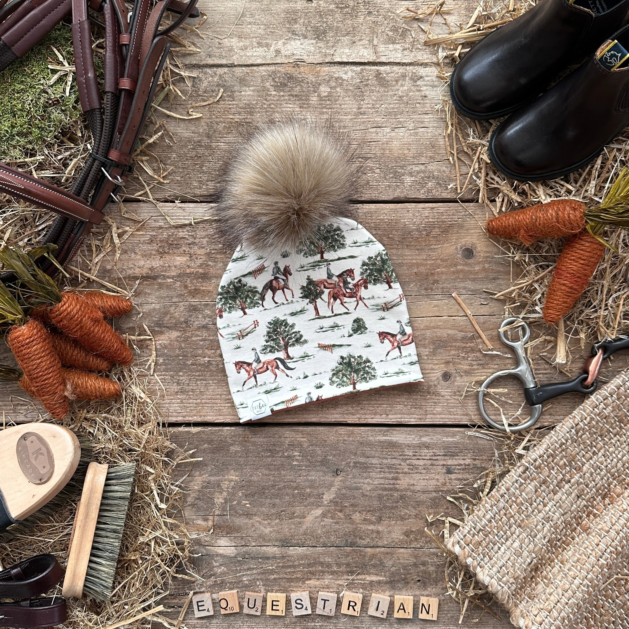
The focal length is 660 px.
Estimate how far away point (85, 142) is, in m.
0.627
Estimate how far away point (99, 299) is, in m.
0.617
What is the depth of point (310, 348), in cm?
64.8
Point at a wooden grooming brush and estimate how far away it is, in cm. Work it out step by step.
Location: (98, 531)
Edge pixels: (79, 597), (113, 467)
Apparent size = sqrt((113 - 79)**2 + (597 - 467)**2) = 134 px
Actual size ~ 12.6 cm
Distance = focal length * actual size / apparent size = 660 * 12.6 / 134 = 62.1 cm
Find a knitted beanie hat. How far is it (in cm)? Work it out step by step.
Location: (304, 279)
Edge pixels: (279, 126), (324, 397)
Apparent size = sqrt((324 - 279)**2 + (397 - 126)**2) = 275 px
Actual size ~ 26.7 cm
Distance = focal length * actual size / apparent size = 660 * 26.7 / 275 = 64.1 cm
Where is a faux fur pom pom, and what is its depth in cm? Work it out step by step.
Location: (285, 185)
Edge pixels: (223, 239), (341, 139)
Apparent size = sqrt((341 - 223)**2 + (239 - 139)**2) = 155 px
Actual size ~ 14.1 cm
Distance = focal length * actual size / apparent size = 660 * 14.1 / 155 = 60.0 cm
